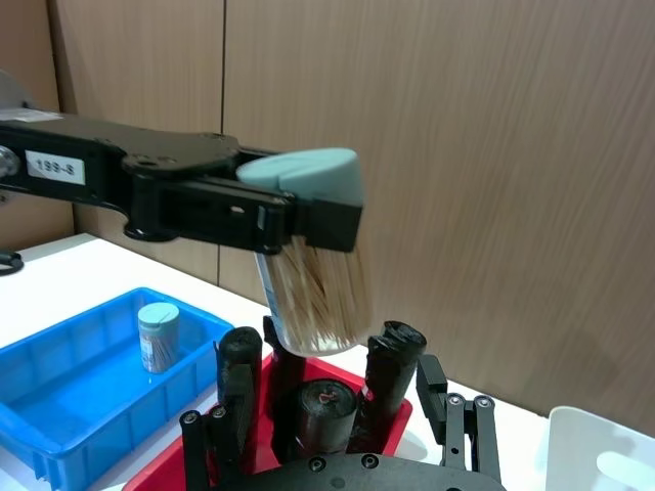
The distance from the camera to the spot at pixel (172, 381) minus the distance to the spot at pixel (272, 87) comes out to -0.148 metres.
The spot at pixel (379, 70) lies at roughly 0.519 metres from the camera.
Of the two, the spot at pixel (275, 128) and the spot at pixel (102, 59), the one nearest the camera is the spot at pixel (275, 128).
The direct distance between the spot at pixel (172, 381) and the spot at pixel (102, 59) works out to 0.612 metres.
